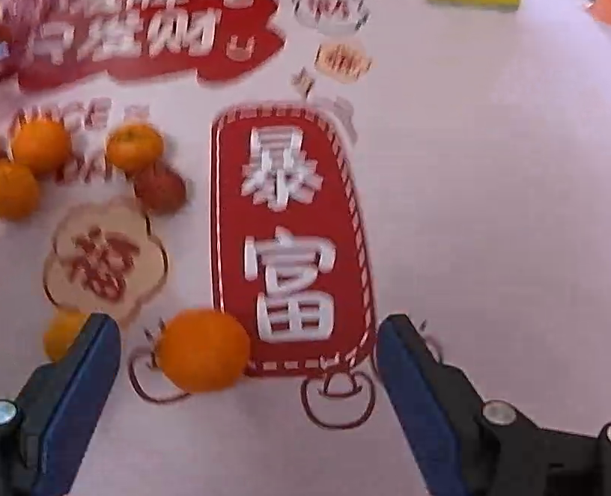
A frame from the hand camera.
closest between the surface at (127, 227) and the loose orange at (204, 351) ... The loose orange at (204, 351)
the surface at (178, 435) depth estimate ... 217 mm
the surface at (183, 216) depth estimate ... 286 mm
more distant of the surface at (284, 256) / the surface at (439, 60) ... The surface at (439, 60)
lens-to-surface at (98, 91) distance ... 344 mm
the surface at (556, 130) z distance from camera ... 365 mm
spatial distance the loose orange at (204, 351) to the surface at (127, 227) ... 115 mm
